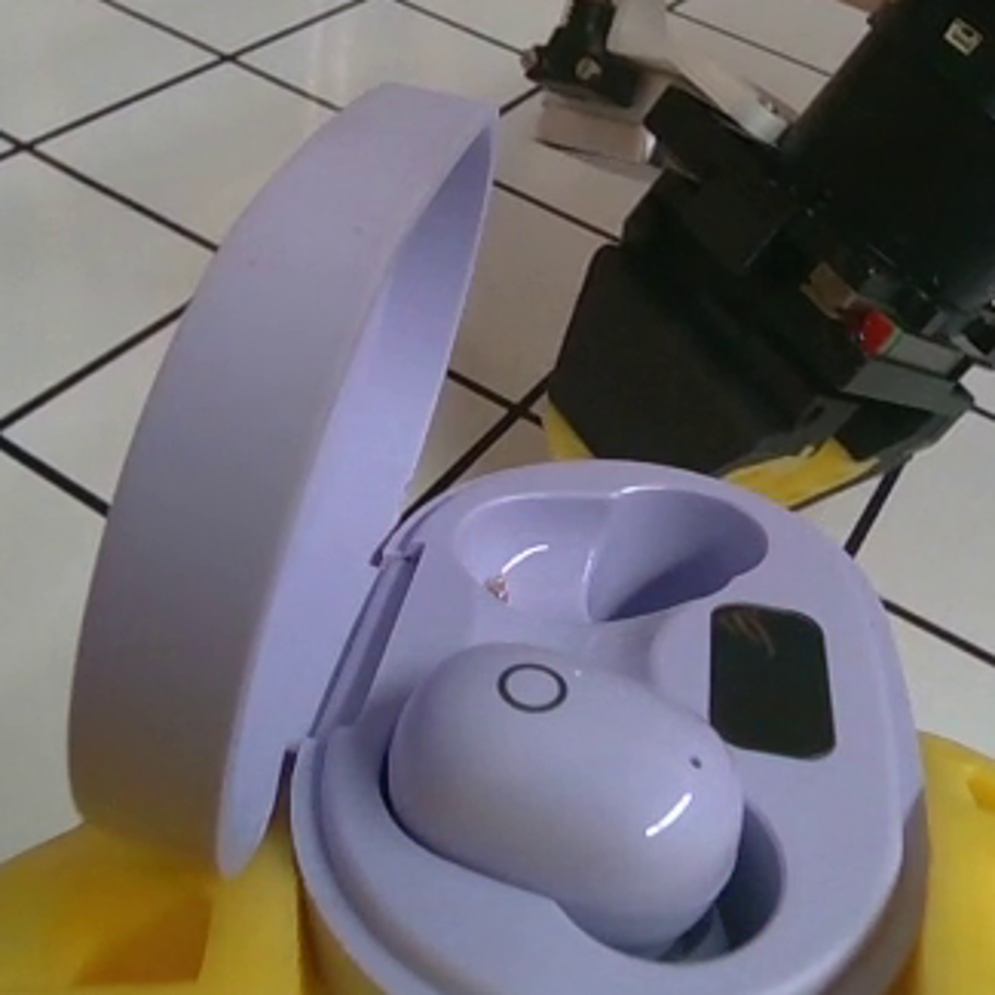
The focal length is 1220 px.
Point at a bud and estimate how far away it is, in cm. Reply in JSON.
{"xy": [558, 800], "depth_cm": 6.6}
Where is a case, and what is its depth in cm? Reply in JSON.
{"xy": [252, 494], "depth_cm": 5.5}
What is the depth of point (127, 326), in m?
0.349
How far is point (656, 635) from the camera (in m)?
0.087
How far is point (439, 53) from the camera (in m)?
0.517
